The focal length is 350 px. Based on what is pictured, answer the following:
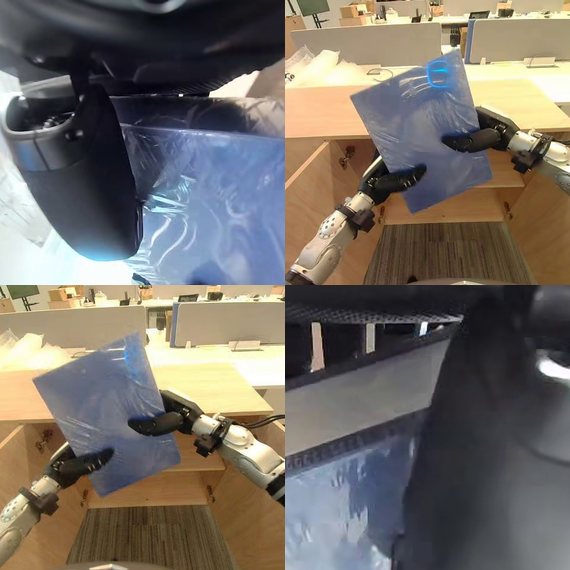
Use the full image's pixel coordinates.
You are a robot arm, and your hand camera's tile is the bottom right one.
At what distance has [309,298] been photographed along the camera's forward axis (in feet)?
0.182

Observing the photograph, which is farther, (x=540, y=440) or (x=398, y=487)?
(x=398, y=487)

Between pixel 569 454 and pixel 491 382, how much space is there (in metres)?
0.013

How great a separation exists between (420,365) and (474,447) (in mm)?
45

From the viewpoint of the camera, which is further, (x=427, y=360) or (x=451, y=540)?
(x=427, y=360)

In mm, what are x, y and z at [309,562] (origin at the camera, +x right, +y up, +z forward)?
(-31, -36, 90)

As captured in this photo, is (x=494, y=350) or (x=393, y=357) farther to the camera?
(x=393, y=357)

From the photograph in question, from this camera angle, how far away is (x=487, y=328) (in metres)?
0.050

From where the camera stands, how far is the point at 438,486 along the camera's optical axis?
5.8 centimetres

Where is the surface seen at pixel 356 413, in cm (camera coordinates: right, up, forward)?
(-1.8, 0.3, 8.4)

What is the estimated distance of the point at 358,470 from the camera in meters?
0.078

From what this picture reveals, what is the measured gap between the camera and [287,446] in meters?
0.080

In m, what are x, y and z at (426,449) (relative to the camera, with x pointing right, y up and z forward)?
(0.000, -0.004, 0.062)

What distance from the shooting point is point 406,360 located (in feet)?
0.307

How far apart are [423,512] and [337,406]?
3.8 centimetres

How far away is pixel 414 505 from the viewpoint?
0.214ft

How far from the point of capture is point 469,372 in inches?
2.00

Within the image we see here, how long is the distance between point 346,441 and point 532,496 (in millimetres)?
44

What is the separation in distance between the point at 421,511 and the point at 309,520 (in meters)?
0.034

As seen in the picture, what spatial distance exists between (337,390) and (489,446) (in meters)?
0.053

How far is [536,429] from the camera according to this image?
44 millimetres
